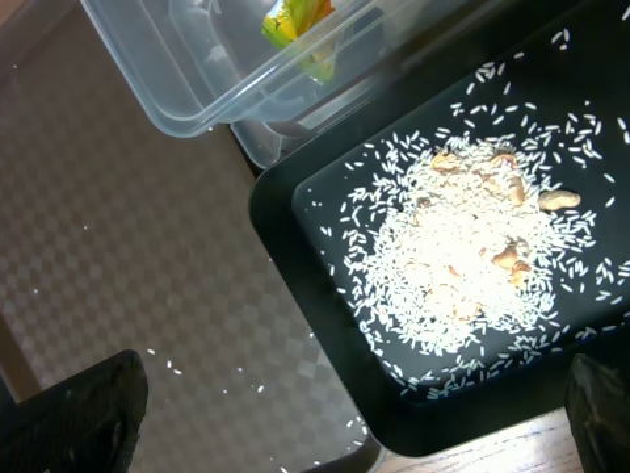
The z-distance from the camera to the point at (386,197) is 0.260 metres.
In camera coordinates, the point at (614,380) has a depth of 0.075 metres.
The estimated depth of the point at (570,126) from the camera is 0.218 metres.
